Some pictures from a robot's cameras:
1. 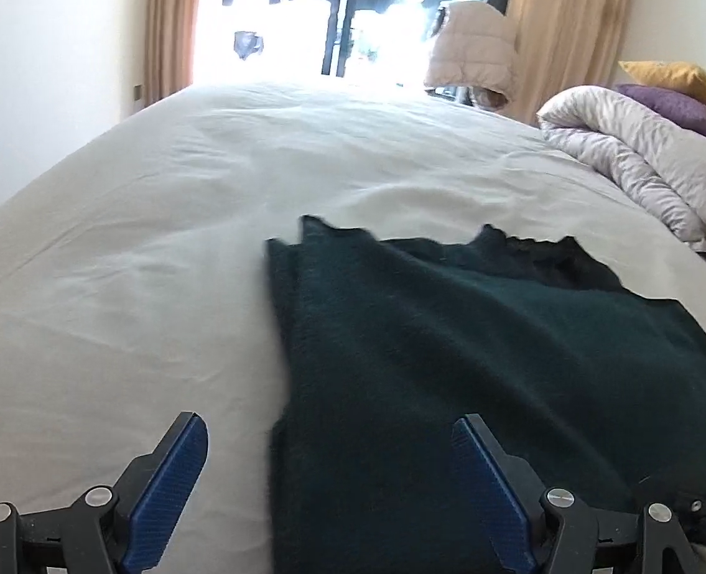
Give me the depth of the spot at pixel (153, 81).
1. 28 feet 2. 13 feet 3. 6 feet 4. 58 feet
3
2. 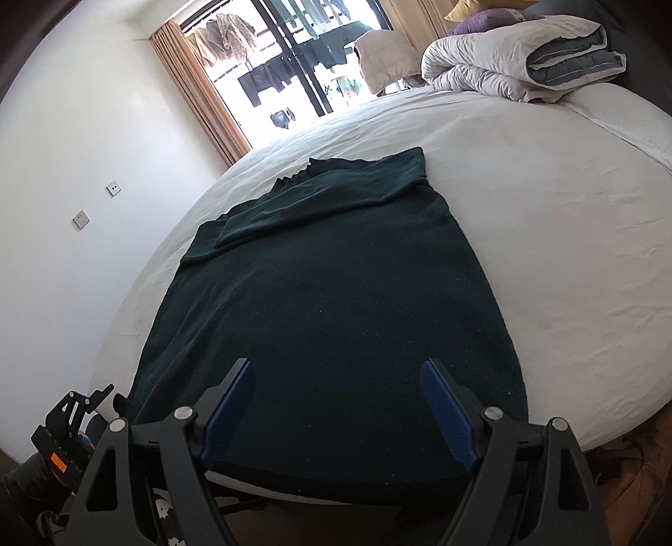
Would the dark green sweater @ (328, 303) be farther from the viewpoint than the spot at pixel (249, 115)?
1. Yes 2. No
2
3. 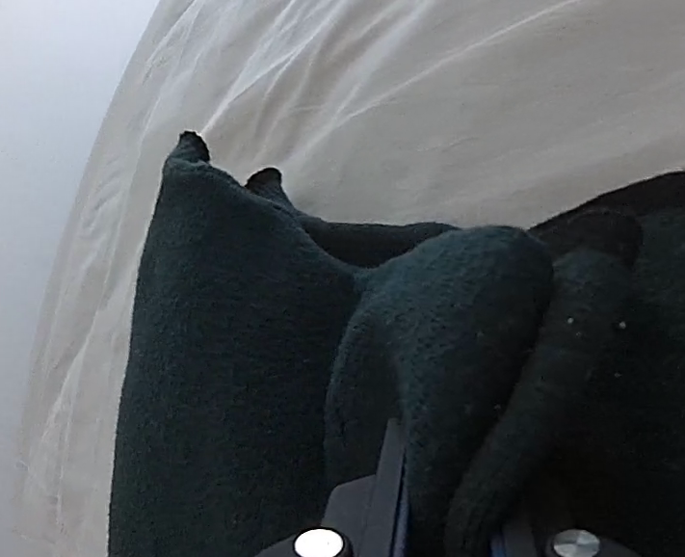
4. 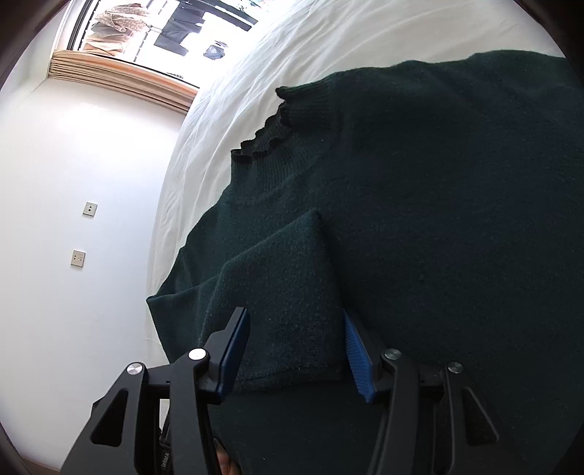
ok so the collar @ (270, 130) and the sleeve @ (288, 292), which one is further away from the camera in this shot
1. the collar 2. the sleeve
1
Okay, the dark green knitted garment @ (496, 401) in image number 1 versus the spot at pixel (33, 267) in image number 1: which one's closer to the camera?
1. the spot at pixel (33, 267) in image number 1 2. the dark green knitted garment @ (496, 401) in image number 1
2
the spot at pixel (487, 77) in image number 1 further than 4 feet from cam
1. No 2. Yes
2
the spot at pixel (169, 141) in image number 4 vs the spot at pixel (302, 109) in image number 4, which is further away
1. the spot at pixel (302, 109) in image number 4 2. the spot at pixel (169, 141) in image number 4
2
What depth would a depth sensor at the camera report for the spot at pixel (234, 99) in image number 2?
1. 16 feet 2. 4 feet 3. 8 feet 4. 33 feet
3
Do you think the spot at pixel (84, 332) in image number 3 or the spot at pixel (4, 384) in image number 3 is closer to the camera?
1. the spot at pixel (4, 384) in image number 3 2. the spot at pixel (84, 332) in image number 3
2
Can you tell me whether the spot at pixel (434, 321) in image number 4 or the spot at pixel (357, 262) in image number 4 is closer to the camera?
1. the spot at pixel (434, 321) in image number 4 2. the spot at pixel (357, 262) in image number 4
1
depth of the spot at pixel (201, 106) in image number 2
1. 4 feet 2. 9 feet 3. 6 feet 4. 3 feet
3
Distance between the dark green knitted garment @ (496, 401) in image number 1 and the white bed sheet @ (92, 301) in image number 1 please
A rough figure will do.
1 foot
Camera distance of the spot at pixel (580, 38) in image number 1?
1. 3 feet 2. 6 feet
2
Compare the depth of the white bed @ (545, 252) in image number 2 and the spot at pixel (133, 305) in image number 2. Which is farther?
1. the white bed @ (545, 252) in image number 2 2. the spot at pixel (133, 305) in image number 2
2
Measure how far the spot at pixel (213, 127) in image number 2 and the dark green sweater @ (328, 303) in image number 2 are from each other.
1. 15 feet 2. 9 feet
2
